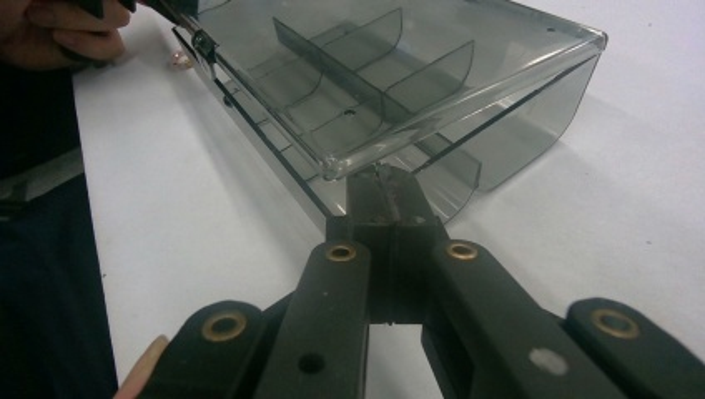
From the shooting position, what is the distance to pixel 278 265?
149 mm

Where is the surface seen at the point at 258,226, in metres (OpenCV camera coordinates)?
(-0.042, 0.013, 0.163)

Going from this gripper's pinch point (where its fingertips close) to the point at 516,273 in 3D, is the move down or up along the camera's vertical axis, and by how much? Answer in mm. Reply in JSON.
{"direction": "down", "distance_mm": 21}

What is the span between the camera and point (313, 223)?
15.9cm

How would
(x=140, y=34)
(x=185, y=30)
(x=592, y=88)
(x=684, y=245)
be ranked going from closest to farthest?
(x=684, y=245) < (x=592, y=88) < (x=185, y=30) < (x=140, y=34)

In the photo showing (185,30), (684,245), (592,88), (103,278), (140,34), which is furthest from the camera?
(140,34)

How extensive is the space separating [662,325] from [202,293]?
16.3 centimetres

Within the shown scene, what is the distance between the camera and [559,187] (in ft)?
0.497

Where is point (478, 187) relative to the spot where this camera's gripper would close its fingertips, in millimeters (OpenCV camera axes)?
(43, -12, 36)

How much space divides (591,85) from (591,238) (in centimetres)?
9.7

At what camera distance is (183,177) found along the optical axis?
193mm

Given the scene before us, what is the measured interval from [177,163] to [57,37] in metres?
0.163

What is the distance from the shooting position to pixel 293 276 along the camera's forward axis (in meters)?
0.145

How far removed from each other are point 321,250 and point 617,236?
0.121 meters

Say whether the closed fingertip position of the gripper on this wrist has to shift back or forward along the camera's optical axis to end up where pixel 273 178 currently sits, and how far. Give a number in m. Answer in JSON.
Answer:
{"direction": "forward", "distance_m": 0.068}

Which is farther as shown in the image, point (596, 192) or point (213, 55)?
point (213, 55)

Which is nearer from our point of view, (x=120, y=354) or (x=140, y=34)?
(x=120, y=354)

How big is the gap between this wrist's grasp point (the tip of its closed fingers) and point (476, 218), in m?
0.055

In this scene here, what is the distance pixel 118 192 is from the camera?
0.636ft

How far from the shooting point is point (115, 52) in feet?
0.927

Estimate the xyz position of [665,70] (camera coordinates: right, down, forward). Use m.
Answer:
(0.162, -0.066, 0.185)

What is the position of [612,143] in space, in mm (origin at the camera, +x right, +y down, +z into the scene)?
(117, -25, 161)

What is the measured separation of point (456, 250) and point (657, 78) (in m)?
0.187

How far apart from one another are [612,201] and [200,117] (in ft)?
0.726

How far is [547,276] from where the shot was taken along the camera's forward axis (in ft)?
0.423

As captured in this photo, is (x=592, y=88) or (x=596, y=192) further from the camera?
(x=592, y=88)

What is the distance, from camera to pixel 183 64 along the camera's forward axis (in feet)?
0.879
